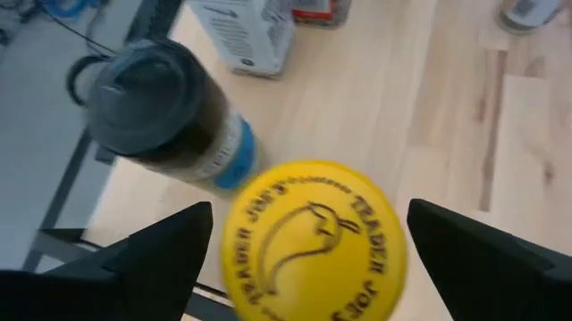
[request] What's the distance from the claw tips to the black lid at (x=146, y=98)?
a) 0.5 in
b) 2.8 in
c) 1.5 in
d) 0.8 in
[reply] b
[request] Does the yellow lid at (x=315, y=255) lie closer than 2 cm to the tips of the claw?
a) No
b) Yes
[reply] a
